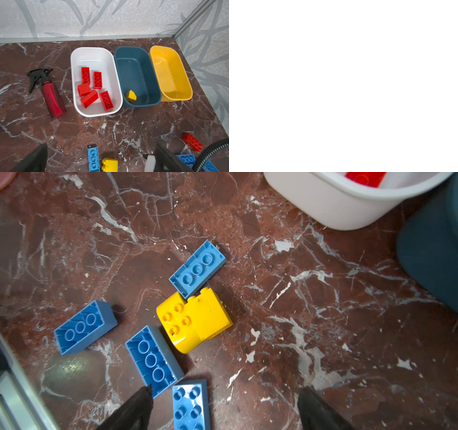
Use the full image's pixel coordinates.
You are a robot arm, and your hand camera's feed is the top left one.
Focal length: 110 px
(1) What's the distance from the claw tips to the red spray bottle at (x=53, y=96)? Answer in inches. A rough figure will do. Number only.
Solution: 11
